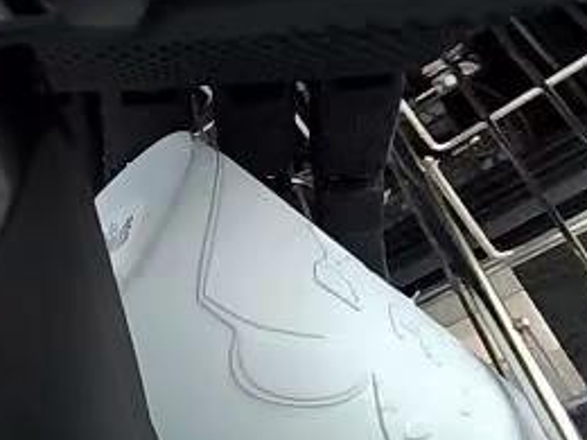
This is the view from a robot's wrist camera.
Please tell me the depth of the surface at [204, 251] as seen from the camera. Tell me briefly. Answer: 102 millimetres from the camera.
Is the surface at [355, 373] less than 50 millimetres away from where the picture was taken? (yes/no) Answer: no
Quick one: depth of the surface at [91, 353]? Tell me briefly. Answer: 63 millimetres.
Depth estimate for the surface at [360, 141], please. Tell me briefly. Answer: 143 millimetres or so.
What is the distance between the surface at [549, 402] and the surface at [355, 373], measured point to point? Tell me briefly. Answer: Best guess: 49 millimetres.
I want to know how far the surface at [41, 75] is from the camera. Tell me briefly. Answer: Somewhere near 56 millimetres.
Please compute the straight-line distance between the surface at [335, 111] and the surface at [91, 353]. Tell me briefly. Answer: Around 87 millimetres, point to point.
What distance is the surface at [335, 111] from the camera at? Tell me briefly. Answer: Somewhere near 139 millimetres.
